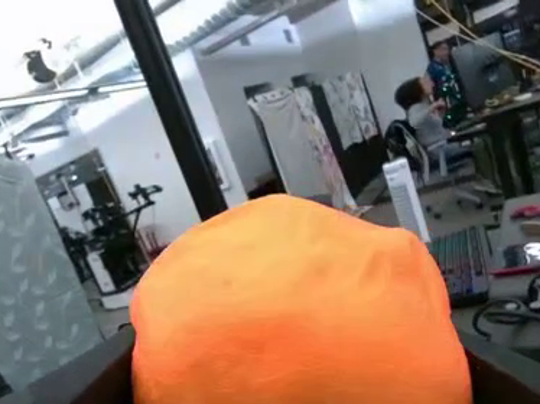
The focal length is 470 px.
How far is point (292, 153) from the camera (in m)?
4.909
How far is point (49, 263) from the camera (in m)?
2.342
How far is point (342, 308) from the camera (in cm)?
8.1
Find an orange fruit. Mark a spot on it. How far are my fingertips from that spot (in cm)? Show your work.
Where the fingertips would meet: pixel (296, 342), depth ~ 10.9 cm
Orange fruit: pixel (298, 377), depth ~ 7.7 cm
Ahead = object depth - fingertip depth = 7.7 - 10.9 = -3.2 cm
Right of the fingertips ~ -0.3 cm
Down from the fingertips ~ 0.0 cm
Total distance = sqrt(ahead**2 + right**2 + down**2) = sqrt((-3.2)**2 + (-0.3)**2 + 0.0**2) = 3.2 cm
